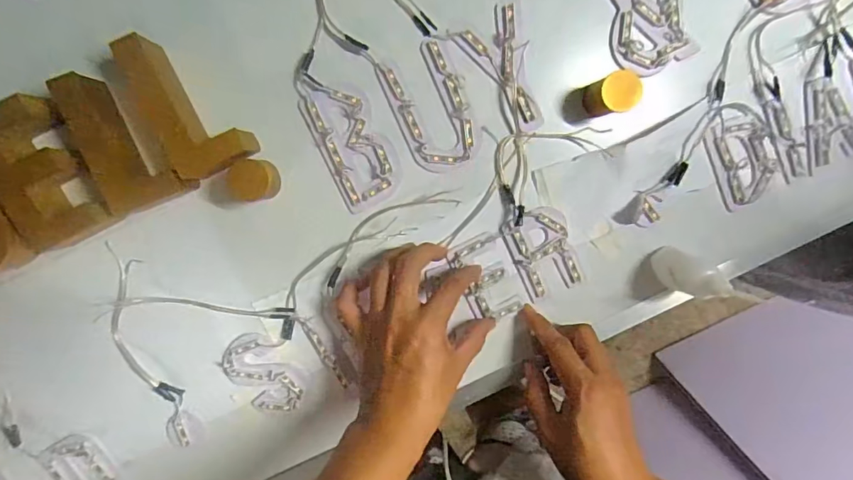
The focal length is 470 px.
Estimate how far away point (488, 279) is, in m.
0.425
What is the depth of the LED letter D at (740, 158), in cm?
43.2
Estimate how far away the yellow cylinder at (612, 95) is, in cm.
39.8
